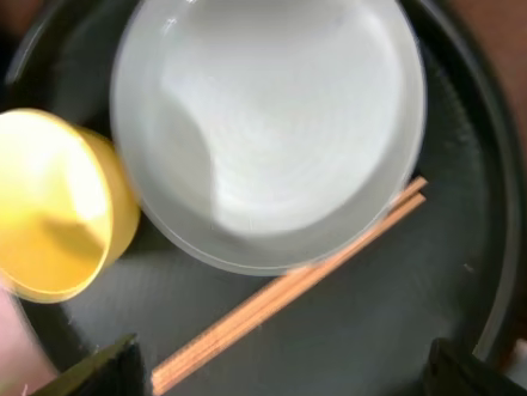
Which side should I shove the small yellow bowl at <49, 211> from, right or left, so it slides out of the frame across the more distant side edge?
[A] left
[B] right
A
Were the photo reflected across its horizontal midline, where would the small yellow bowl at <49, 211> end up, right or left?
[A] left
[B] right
A
